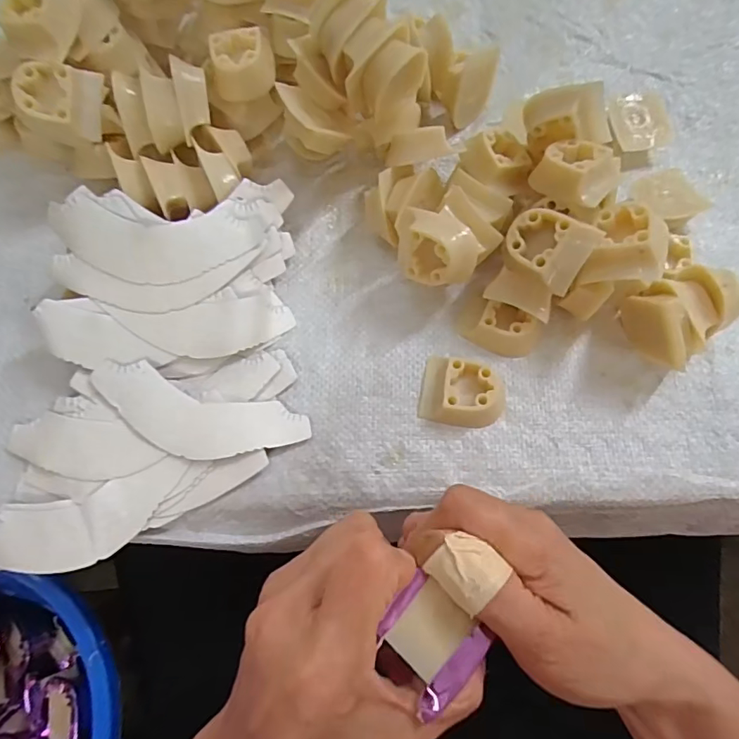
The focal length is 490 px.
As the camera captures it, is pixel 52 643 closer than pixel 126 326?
No

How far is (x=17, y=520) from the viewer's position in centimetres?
25.2

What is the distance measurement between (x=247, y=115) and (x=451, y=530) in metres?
0.281

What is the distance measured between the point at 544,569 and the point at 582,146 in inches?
8.76

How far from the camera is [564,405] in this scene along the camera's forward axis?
28.2 centimetres

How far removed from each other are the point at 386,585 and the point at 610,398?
7.60 inches

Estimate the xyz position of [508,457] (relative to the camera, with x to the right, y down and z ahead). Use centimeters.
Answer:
(7.8, 4.9, 27.4)

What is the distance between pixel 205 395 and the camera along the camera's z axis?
0.899 feet

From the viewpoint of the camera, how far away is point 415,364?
0.952ft

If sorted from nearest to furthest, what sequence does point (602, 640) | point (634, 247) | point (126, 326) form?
1. point (602, 640)
2. point (634, 247)
3. point (126, 326)

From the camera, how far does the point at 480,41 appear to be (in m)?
0.379

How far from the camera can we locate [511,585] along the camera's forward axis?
17.4 centimetres

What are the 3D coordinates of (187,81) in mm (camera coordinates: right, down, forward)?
(-103, -162, 277)

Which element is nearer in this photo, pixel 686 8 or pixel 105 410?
pixel 105 410

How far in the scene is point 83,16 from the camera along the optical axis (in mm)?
281

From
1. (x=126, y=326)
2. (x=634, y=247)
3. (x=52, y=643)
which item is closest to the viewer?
(x=634, y=247)

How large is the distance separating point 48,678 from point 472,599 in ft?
1.182

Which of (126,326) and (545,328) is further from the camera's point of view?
(545,328)

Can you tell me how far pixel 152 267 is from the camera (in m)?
0.267

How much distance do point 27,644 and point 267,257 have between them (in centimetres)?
34.0

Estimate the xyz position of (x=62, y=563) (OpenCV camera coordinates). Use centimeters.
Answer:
(-15.5, 9.8, 24.8)

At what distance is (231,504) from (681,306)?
26.3cm

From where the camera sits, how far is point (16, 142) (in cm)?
33.6
